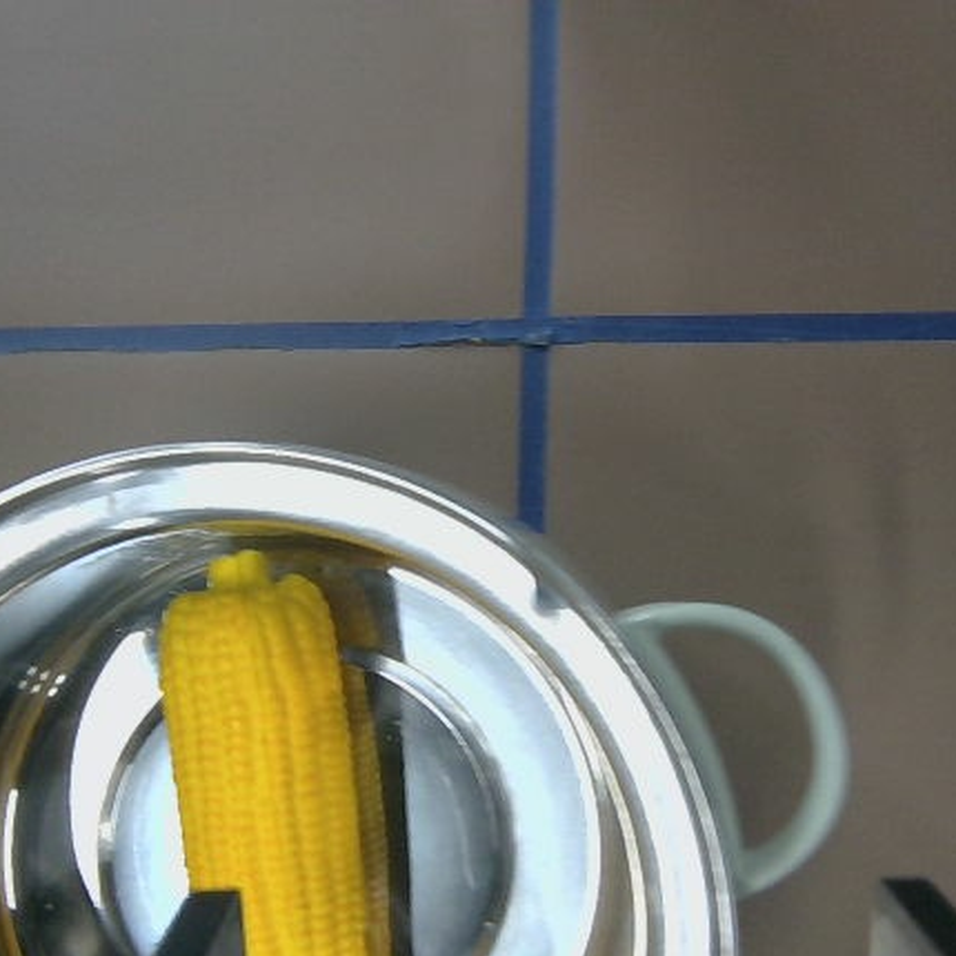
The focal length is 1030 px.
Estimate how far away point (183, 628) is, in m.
0.290
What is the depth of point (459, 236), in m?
0.371
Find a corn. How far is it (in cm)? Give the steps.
Position in the image: (265, 743)
Endpoints: (183, 825), (359, 799)
Apparent size = √((359 − 183)² + (825 − 799)²) = 178 px
Physical size ≈ 4.9 cm
Depth = focal length × physical size / apparent size = 1030 × 4.9 / 178 = 28.4 cm
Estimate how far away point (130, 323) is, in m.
0.378
